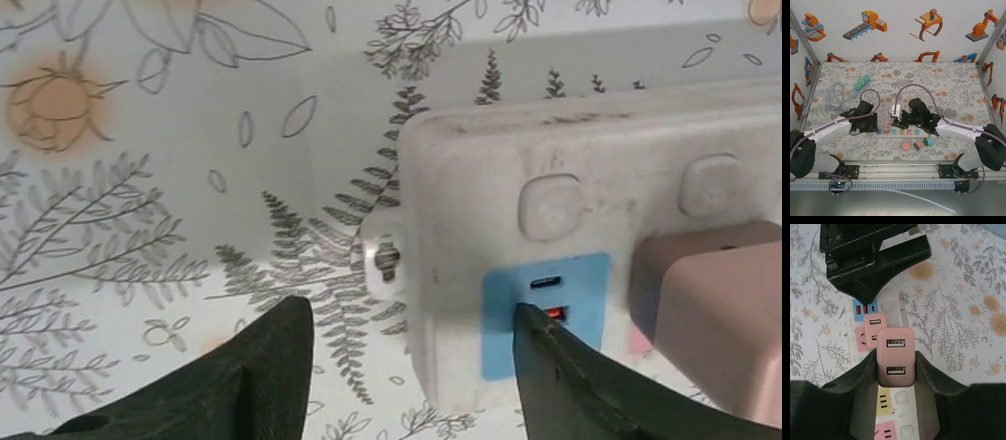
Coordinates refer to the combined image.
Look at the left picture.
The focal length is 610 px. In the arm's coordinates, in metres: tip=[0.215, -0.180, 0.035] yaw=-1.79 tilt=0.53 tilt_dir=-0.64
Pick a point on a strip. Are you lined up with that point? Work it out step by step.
Strip: pixel (643, 136)
Spot straight below the gripper: (410, 311)
Error right in the picture ~ 0.053 m
Error up in the picture ~ 0.043 m
Picture right, in the arm's axes = (cos(yaw), sin(yaw)) = (cos(-1.79), sin(-1.79)) = (-0.217, -0.976)
Picture up, in the arm's axes = (-sin(yaw), cos(yaw)) = (0.976, -0.217)
Move = error right * picture right + error up * picture up = 0.053 * (-0.217, -0.976) + 0.043 * (0.976, -0.217) = (0.030, -0.061) m
Target = tip + move = (0.215, -0.180) + (0.030, -0.061) = (0.245, -0.241) m
Distance to move = sqrt(0.030**2 + (-0.061)**2) = 0.068 m
Lined up (within 0.02 m)? 0.068 >= 0.02, so no
